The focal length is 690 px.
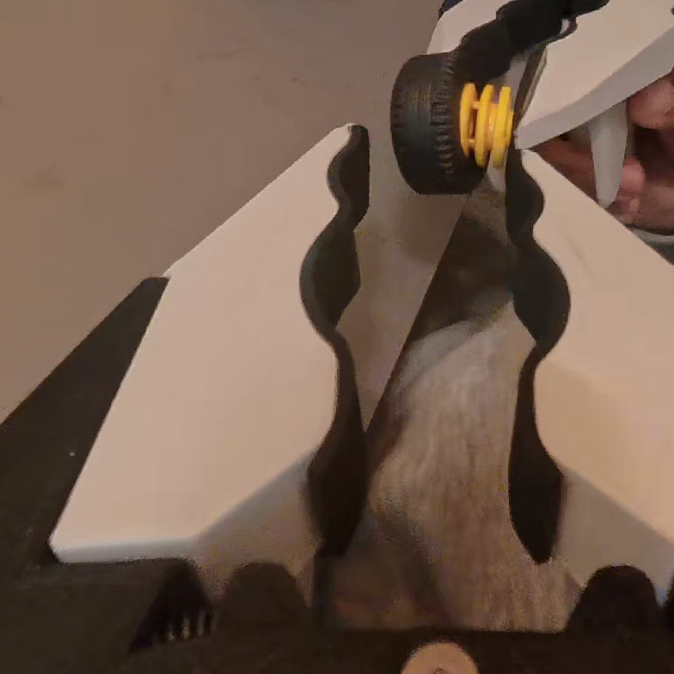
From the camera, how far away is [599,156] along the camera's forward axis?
174 millimetres

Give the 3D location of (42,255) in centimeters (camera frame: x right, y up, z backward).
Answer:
(-5.8, 1.9, -15.1)

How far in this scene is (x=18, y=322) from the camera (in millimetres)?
142

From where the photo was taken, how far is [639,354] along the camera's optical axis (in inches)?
3.16

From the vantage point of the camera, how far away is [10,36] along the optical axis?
17.5 cm

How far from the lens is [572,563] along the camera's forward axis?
78 millimetres

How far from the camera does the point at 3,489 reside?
3.07 inches

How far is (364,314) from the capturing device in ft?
0.604

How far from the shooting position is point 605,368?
0.080 m

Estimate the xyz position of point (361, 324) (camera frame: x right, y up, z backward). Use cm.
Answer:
(0.8, 0.5, -18.2)

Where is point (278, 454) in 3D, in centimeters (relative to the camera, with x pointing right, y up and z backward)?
(-0.5, -1.1, -7.7)

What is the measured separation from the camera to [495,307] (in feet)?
0.688
